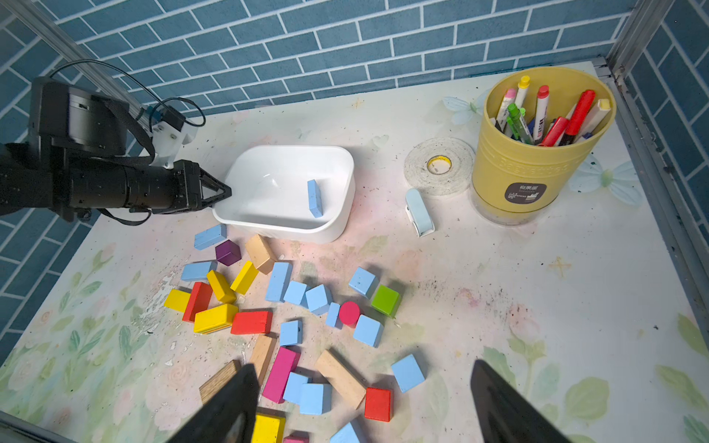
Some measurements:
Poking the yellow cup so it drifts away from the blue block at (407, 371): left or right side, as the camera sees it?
left

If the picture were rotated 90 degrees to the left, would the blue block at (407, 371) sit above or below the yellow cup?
below

